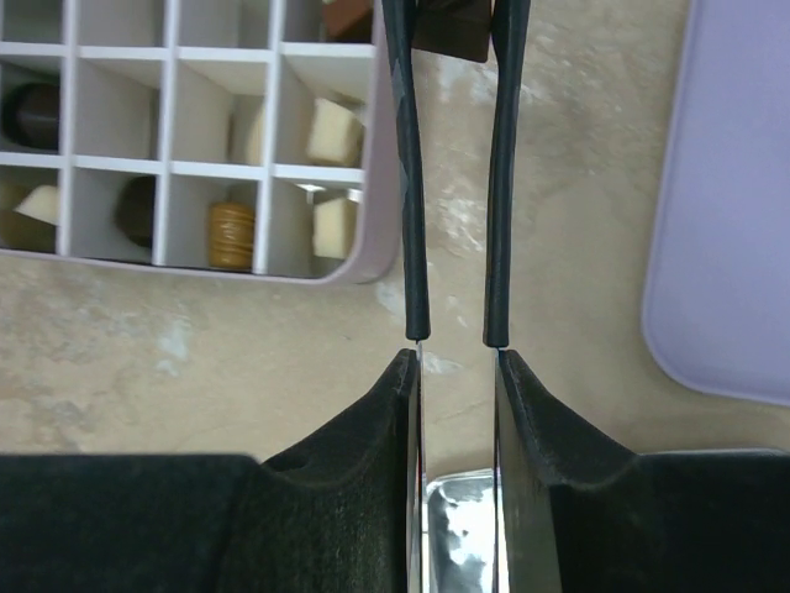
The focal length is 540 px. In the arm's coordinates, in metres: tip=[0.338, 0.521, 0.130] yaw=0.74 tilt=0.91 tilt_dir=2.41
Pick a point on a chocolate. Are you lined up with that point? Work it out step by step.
Chocolate: pixel (31, 101)
Spot straight below the gripper: (492, 337)
Error right in the picture ≈ -0.210 m
Error up in the picture ≈ 0.110 m
Picture right, in the arm's axes = (cos(yaw), sin(yaw)) = (cos(0.74), sin(0.74)) = (0.738, 0.674)
Picture up, in the arm's axes = (-sin(yaw), cos(yaw)) = (-0.674, 0.738)
Move = error right * picture right + error up * picture up = -0.210 * (0.738, 0.674) + 0.110 * (-0.674, 0.738) = (-0.229, -0.060) m
Target = tip + move = (0.338, 0.521) + (-0.229, -0.060) = (0.109, 0.461) m
Length of the move = sqrt((-0.229)^2 + (-0.060)^2) = 0.237 m
Lined up (within 0.02 m)? 0.237 >= 0.02, so no
